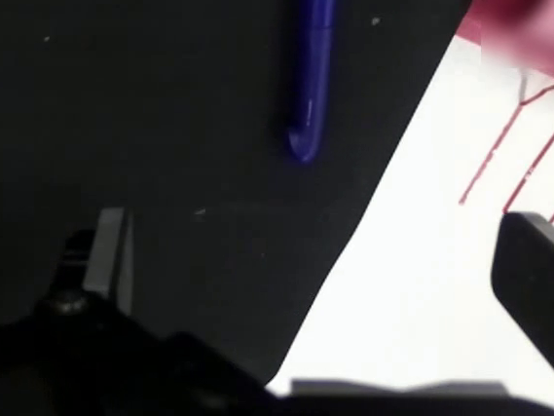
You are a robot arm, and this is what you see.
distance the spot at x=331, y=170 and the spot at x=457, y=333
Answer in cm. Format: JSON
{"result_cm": 12.9}
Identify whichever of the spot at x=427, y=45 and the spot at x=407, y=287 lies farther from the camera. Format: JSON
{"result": "spot at x=407, y=287"}
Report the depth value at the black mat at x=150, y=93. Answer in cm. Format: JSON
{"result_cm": 23.1}
